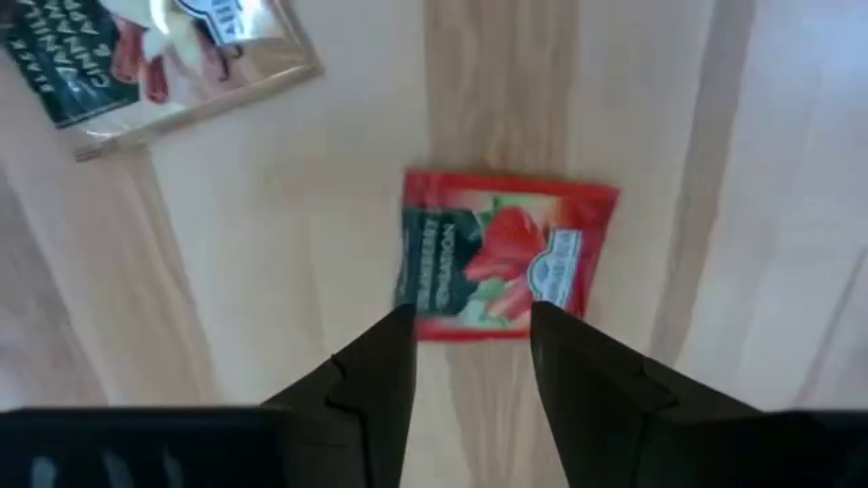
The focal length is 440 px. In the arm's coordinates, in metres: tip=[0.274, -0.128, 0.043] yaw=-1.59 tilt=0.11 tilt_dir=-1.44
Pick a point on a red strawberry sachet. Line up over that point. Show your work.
Red strawberry sachet: at (505, 235)
Spot straight below the gripper: (450, 255)
Offset right in the picture ≈ 0.019 m
Offset up in the picture ≈ 0.007 m
Picture right, in the arm's axes = (cos(yaw), sin(yaw)) = (cos(-1.59), sin(-1.59)) = (-0.019, -1.000)
Picture up, in the arm's axes = (-sin(yaw), cos(yaw)) = (1.000, -0.019)
Move = offset right * picture right + offset up * picture up = 0.019 * (-0.019, -1.000) + 0.007 * (1.000, -0.019) = (0.007, -0.019) m
Target = tip + move = (0.274, -0.128) + (0.007, -0.019) = (0.281, -0.147) m
Distance to move = sqrt(0.007^2 + (-0.019)^2) = 0.02025 m
Already lined up (within 0.02 m)? 0.02025 >= 0.02, so no
